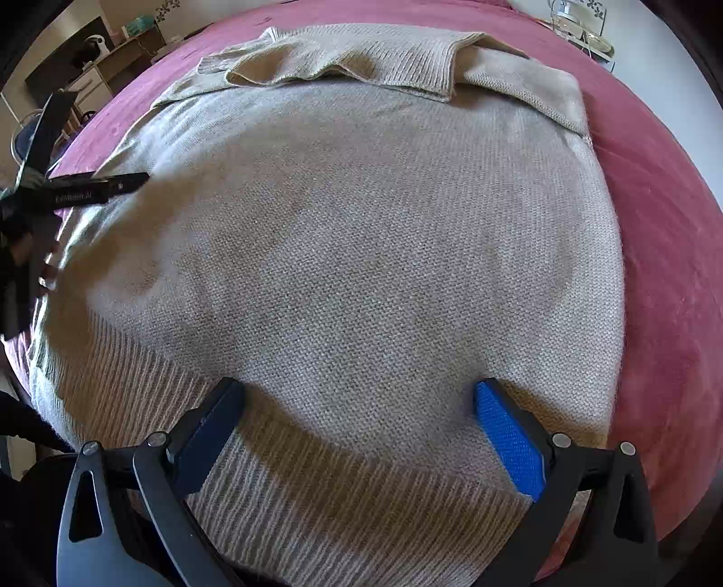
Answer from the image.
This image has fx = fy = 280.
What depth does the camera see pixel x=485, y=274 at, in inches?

4.5 inches.

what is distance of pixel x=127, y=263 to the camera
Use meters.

0.138 meters.

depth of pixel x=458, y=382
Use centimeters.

10.1 centimeters.

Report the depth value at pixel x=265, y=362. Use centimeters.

11.0 centimeters.

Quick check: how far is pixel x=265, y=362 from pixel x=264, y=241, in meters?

0.059 meters.

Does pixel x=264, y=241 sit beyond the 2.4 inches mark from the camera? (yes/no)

Yes.

